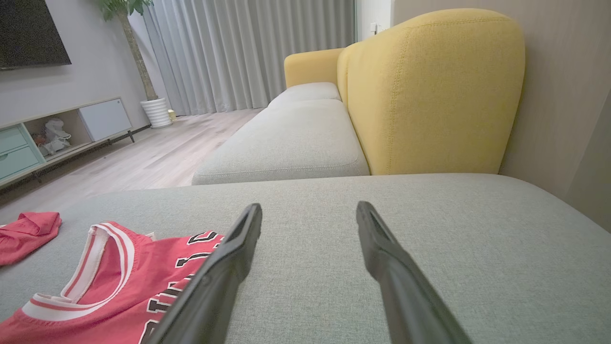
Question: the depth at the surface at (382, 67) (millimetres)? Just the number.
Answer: 588

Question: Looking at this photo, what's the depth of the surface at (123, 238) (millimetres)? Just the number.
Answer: 296

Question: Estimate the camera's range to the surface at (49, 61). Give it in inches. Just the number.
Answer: 79.8

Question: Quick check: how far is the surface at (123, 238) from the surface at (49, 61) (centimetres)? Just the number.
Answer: 303.3

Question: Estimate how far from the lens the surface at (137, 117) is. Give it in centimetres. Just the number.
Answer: 315.1

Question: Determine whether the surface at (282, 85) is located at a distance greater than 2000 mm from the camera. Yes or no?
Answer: yes

